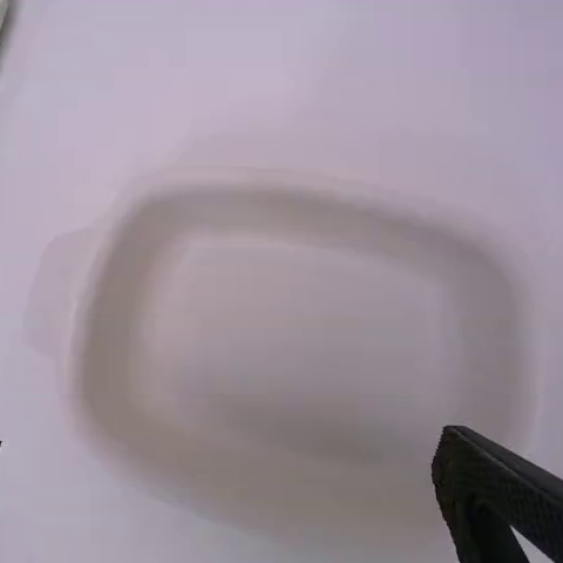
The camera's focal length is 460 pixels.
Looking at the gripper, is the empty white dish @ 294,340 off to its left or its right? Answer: right
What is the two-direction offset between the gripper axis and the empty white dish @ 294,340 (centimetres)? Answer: right by 3.9 cm / down by 5.1 cm
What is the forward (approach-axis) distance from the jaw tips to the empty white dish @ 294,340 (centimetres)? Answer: 12.4 cm
